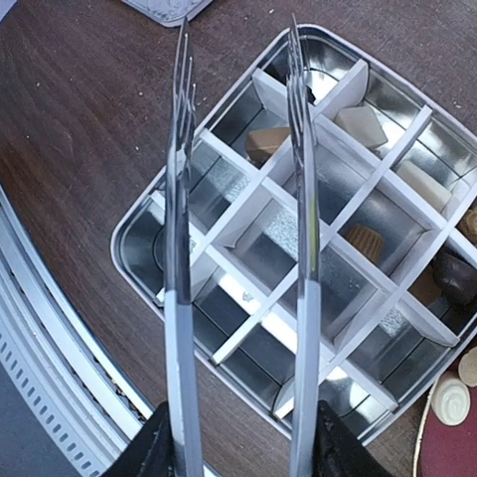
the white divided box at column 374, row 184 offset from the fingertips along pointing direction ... 0.089 m
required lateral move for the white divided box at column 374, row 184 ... right
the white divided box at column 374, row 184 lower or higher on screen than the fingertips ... higher
